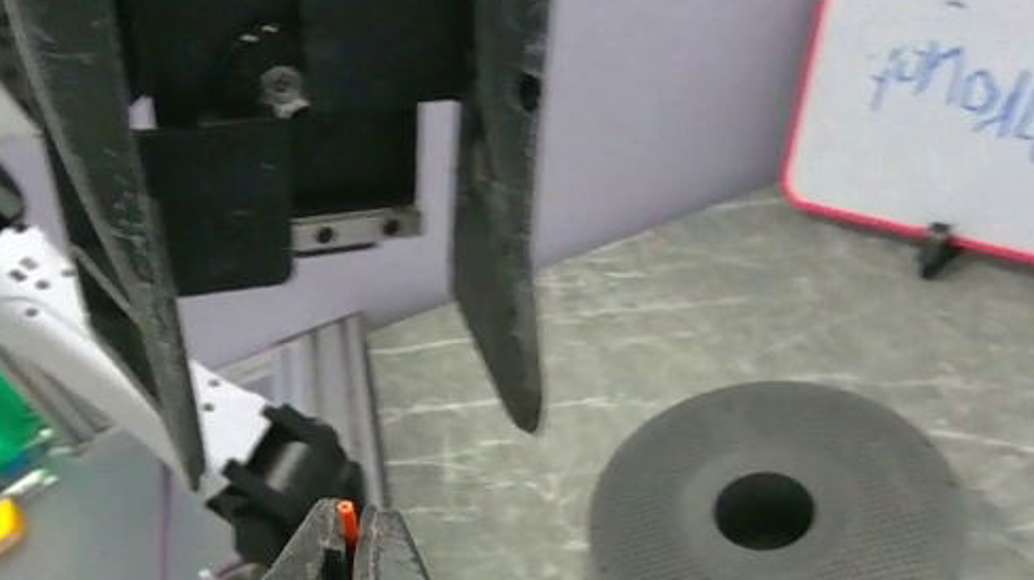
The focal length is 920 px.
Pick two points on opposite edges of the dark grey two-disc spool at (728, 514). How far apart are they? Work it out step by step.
Physical size ≈ 19.5 cm
Edges: (595, 490), (960, 556)
Size in pixels = √((960 − 595)² + (556 − 490)²) = 371 px
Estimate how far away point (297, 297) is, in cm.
88.2
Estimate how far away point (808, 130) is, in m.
0.734
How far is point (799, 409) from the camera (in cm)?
55.9
